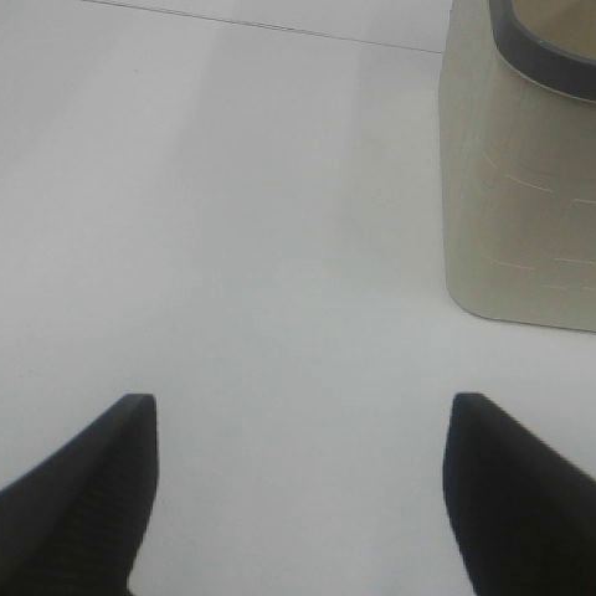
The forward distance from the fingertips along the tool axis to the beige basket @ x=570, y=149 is 21 centimetres.
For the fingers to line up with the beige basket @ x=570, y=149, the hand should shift 14 centimetres right.
